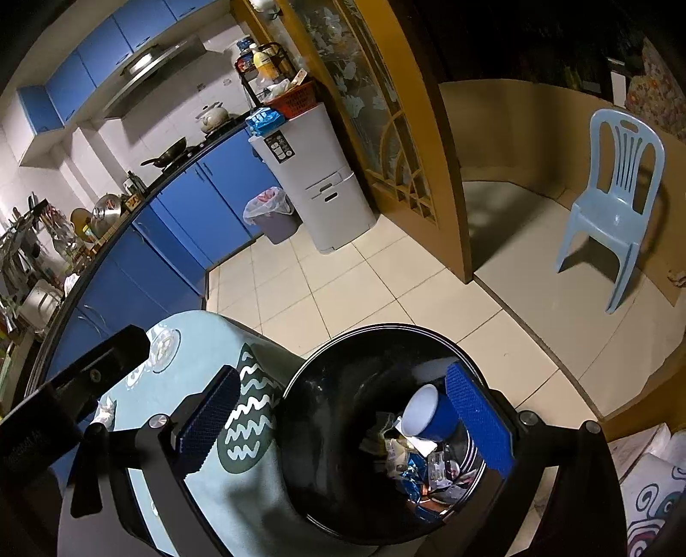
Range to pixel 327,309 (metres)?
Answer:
I'd estimate 1.113 metres.
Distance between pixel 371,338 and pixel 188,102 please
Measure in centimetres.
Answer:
Approximately 223.2 centimetres.
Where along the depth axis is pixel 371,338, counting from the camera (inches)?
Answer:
10.6 inches, roughly.
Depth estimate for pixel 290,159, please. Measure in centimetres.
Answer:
I'd say 99.3 centimetres.
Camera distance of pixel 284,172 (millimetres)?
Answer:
1025 millimetres, roughly.
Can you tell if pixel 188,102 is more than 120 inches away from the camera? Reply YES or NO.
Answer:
NO
